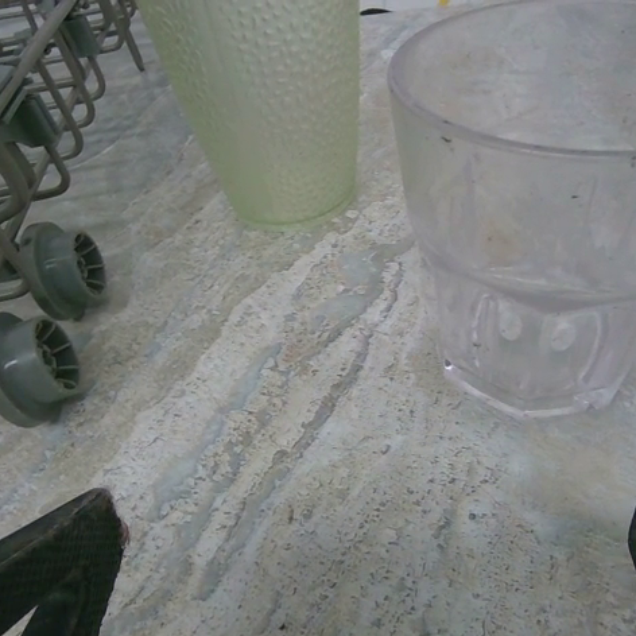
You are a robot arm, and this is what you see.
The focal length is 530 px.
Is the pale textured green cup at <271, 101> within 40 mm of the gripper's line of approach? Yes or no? no
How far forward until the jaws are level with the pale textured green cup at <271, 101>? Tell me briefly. The pale textured green cup at <271, 101>: 126 mm.
